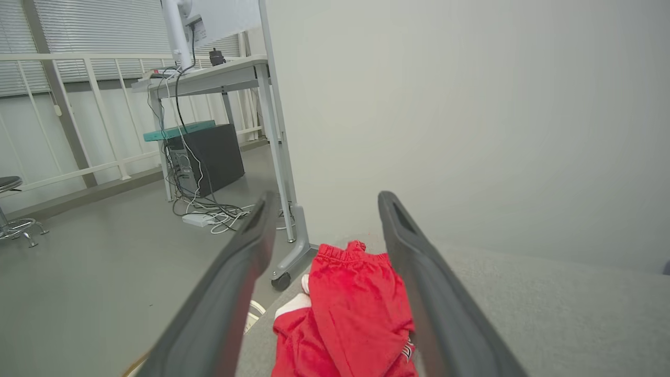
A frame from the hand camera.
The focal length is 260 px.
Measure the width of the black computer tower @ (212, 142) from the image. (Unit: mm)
It's about 444 mm across.

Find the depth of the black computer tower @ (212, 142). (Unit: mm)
About 1712 mm.

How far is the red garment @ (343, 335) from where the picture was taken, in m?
Depth: 0.225 m.

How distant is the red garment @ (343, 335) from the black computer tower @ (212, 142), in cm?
My estimate is 174.9 cm.

